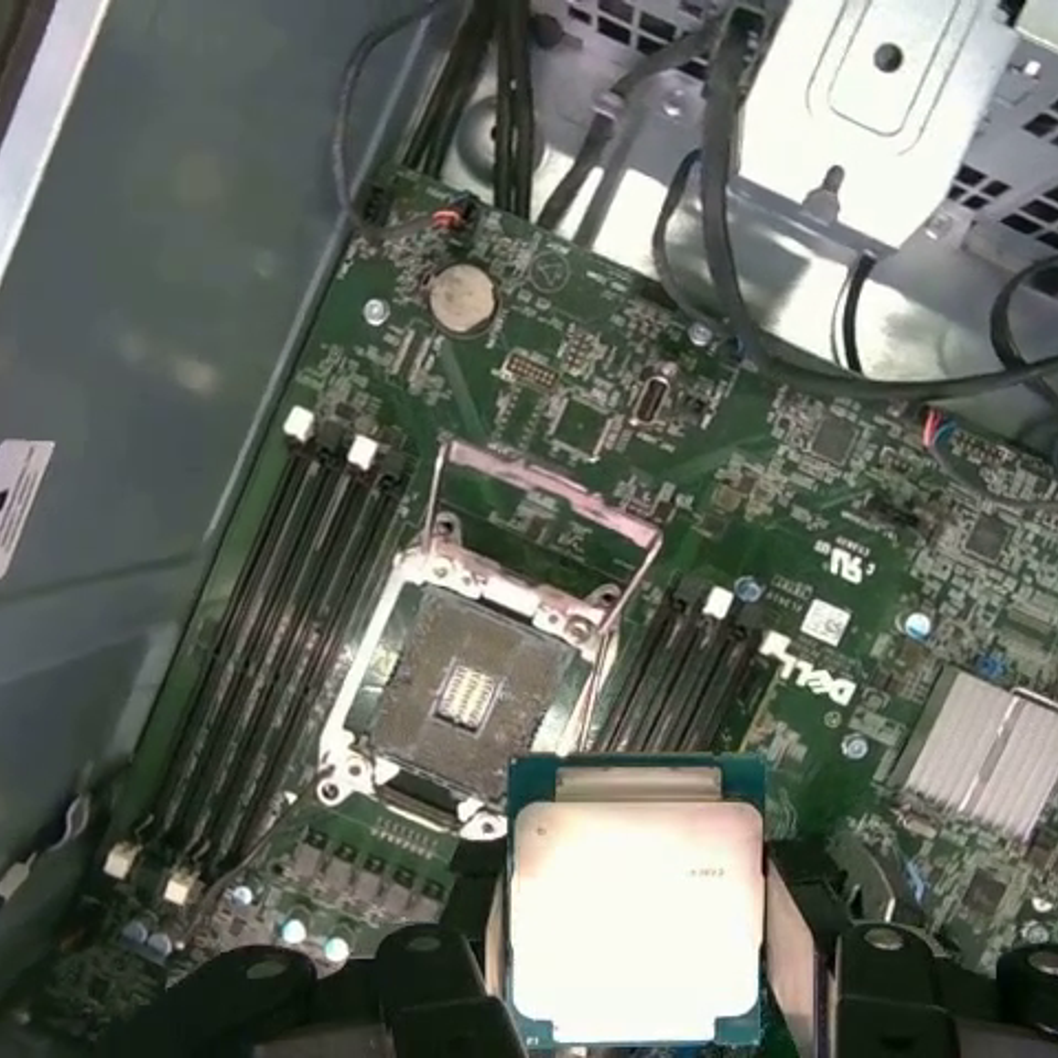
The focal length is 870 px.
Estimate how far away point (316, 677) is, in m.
0.279
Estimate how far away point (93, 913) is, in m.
0.287
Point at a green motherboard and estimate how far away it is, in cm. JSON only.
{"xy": [882, 585], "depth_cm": 27.9}
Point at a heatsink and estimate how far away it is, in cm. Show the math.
Pixel: (990, 750)
Edges: (922, 724), (1056, 786)
Size in the image = √((1056 - 922)² + (786 - 724)²) = 148 px
Physical size ≈ 4.7 cm
Depth = focal length · physical size / size in the image = 870 · 4.7 / 148 = 27.6 cm
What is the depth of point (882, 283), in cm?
28.5
